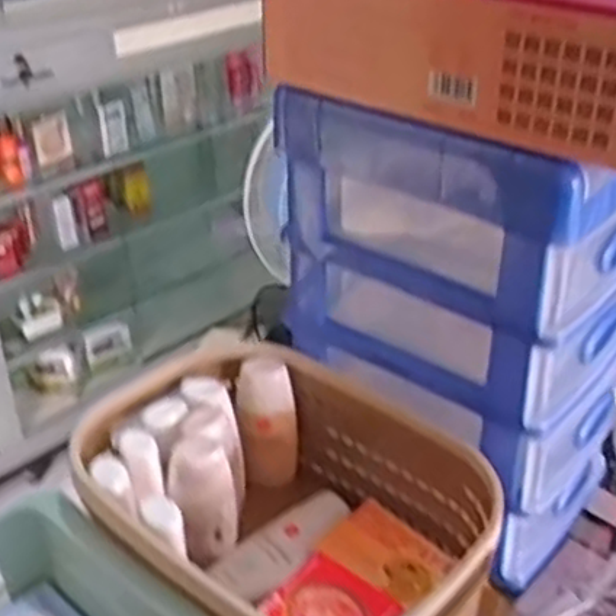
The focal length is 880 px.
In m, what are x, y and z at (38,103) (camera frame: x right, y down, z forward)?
(-0.517, -0.393, 1.701)

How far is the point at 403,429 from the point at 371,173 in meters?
0.150

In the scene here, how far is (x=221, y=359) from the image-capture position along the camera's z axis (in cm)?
54.6

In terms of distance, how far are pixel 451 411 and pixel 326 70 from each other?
0.194m

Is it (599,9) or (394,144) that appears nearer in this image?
(599,9)

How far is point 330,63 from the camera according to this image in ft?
1.398

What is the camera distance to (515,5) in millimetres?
355

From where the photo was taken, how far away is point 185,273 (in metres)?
2.294

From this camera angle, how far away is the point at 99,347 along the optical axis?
6.698 ft

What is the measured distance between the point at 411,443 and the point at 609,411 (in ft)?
0.412

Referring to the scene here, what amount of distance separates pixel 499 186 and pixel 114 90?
1.579 metres

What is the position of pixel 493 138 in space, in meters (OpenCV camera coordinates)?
(0.084, -0.077, 0.390)

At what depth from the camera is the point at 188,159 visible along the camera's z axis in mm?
2092

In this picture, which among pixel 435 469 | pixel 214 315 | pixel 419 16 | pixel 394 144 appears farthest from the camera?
pixel 214 315

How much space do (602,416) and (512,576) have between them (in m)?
0.108

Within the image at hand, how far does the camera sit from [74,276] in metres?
1.992

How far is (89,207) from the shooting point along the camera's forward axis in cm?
188.9

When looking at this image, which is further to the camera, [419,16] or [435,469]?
[435,469]

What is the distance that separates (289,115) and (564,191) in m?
0.156

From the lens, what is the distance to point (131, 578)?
0.426 meters

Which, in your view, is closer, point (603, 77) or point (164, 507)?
point (603, 77)

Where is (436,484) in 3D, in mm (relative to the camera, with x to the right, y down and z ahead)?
(73, 100, 501)

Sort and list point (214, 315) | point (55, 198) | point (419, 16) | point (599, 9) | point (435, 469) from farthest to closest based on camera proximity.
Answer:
1. point (214, 315)
2. point (55, 198)
3. point (435, 469)
4. point (419, 16)
5. point (599, 9)
